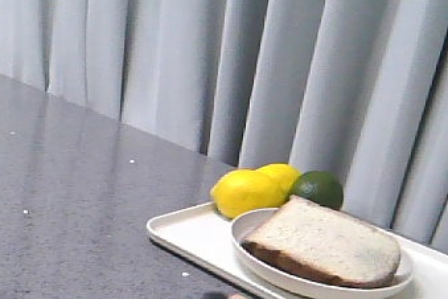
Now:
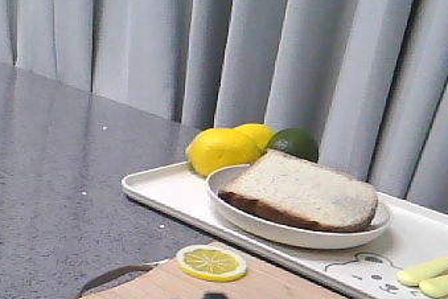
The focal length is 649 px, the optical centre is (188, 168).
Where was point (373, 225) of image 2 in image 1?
[395, 279]
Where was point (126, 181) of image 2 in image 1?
[150, 225]
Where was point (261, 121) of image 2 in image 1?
[286, 160]
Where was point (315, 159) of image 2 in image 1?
[339, 204]
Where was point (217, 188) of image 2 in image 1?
[240, 236]
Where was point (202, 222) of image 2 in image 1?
[224, 272]
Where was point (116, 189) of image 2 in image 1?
[141, 232]
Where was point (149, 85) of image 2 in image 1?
[177, 116]
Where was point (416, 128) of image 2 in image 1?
[443, 174]
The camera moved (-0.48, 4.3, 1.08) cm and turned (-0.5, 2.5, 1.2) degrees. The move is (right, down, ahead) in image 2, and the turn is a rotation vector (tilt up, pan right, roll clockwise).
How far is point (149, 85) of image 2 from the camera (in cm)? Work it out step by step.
Same point in image 1: (177, 116)
Lens distortion: small
Corrected for the turn = (177, 116) rotated by (0.5, -2.5, -1.2) degrees = (147, 111)
Disparity in y = 111 - 85 = 26 px
Pixels from centre = 111 - 168 = -57 px
Depth = (focal length * move down - pixels from centre * move ahead) / disparity = (649 * 4.3 - (-57) * 1.08) / 26 = (2790.7 - (-61.56)) / 26 = 2852.26 / 26 = 109.7 cm
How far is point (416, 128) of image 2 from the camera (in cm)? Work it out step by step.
Same point in image 1: (443, 174)
Lens distortion: small
Corrected for the turn = (443, 174) rotated by (0.5, -2.5, -1.2) degrees = (411, 163)
Disparity in y = 163 - 128 = 35 px
Pixels from centre = 163 - 168 = -5 px
Depth = (focal length * move down - pixels from centre * move ahead) / disparity = (649 * 4.3 - (-5) * 1.08) / 35 = (2790.7 - (-5.4)) / 35 = 2796.1 / 35 = 79.9 cm
